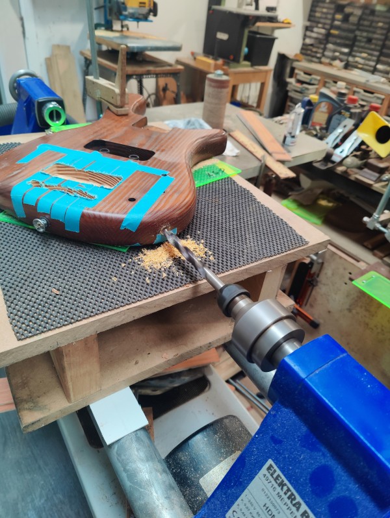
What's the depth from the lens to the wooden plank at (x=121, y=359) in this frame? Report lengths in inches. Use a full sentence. The camera's distance to the wooden plank at (x=121, y=359) comes out to 27.7 inches.
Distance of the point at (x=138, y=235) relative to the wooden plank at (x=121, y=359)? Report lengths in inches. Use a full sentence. The distance of the wooden plank at (x=121, y=359) from the point at (x=138, y=235) is about 7.5 inches.
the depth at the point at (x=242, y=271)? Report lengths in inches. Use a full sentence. The camera is separated from the point at (x=242, y=271) by 26.7 inches.
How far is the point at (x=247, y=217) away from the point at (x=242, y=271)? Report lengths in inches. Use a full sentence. From the point at (x=247, y=217) to the point at (x=242, y=271) it is 5.3 inches.
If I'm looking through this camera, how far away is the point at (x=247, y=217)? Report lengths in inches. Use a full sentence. The photo places the point at (x=247, y=217) at a depth of 30.7 inches.
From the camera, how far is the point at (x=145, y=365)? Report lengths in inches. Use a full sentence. Looking through the camera, the point at (x=145, y=365) is about 27.4 inches away.
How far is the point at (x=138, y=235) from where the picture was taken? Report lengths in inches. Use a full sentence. The point at (x=138, y=235) has a depth from the camera of 25.9 inches.
